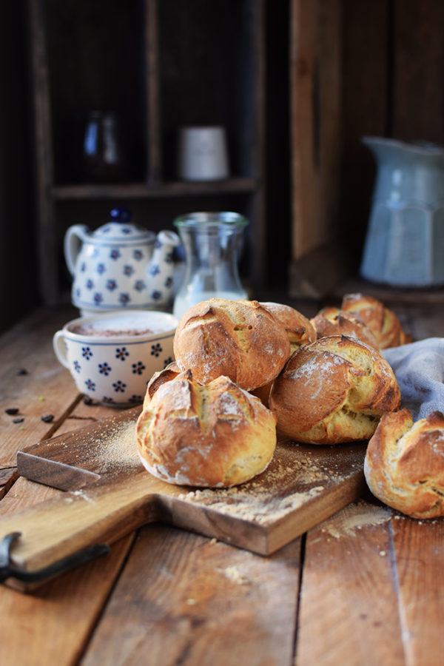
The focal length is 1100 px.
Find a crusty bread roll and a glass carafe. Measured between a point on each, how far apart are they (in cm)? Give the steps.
Crusty bread roll: pixel (204, 433), depth ≈ 82.3 cm
Glass carafe: pixel (209, 257), depth ≈ 113.8 cm
Gap across the image ≈ 15.3 cm
Depth gap = 113.8 - 82.3 = 31.5 cm
Total distance = sqrt(gap across the image^2 + depth gap^2) = sqrt(15.3^2 + 31.5^2) = 35.0 cm
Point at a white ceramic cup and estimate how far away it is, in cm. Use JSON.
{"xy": [116, 353], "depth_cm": 101.4}
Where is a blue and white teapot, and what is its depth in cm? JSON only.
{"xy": [119, 266], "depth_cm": 119.9}
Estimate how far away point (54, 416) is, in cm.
102.8
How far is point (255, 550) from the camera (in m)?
0.796
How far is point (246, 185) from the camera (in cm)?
147.1
